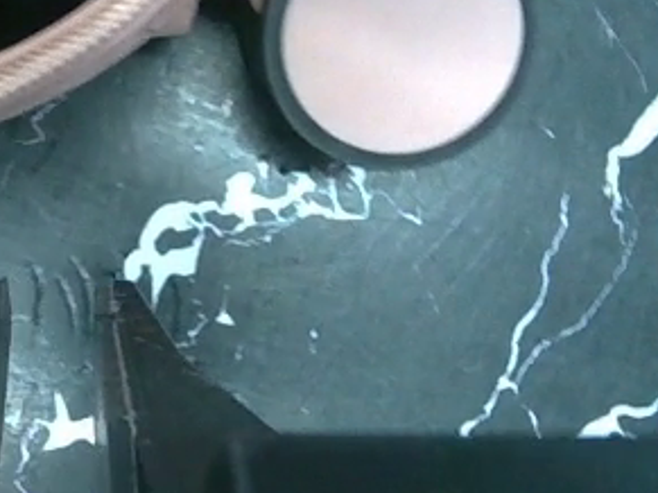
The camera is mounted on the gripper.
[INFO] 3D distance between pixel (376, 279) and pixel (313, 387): 1.2 inches
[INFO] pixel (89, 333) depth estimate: 9.5 inches
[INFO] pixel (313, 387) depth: 9.9 inches
